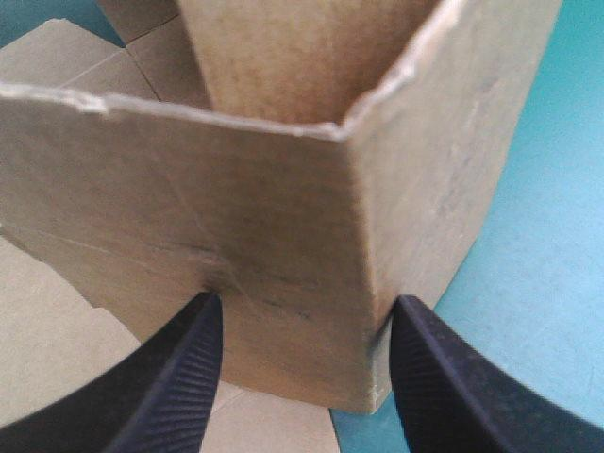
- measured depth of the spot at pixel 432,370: 8.9 centimeters
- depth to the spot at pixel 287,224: 8.2 centimeters
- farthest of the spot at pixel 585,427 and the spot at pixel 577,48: the spot at pixel 577,48
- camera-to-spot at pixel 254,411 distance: 20.9 centimeters
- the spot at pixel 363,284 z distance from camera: 9.3 centimeters
